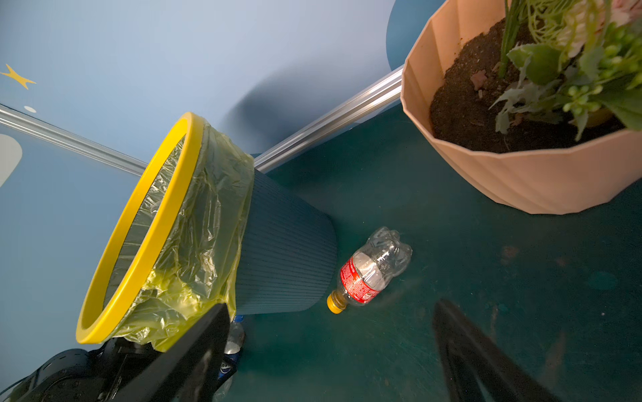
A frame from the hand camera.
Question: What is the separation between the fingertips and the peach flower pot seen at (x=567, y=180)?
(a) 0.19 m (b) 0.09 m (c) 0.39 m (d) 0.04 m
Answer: a

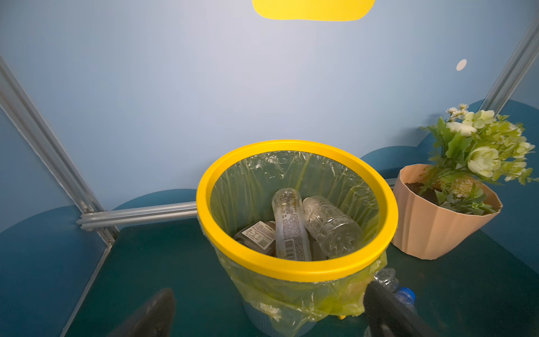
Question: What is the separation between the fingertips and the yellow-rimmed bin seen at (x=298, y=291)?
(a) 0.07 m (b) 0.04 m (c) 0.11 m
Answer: c

